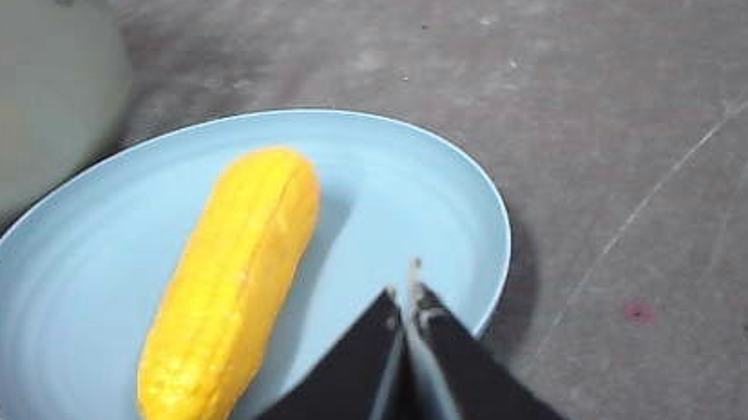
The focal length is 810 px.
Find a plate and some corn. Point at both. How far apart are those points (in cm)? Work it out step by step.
Plate: pixel (60, 305), depth: about 31.5 cm
Corn: pixel (205, 343), depth: about 25.4 cm
Gap across the image: about 7.1 cm
Depth gap = 31.5 - 25.4 = 6.1 cm
Straight-line distance = sqrt(gap across the image^2 + depth gap^2) = sqrt(7.1^2 + 6.1^2) = 9.4 cm
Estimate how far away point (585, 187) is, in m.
0.360
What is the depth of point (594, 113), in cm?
41.2
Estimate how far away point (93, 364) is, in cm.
29.0
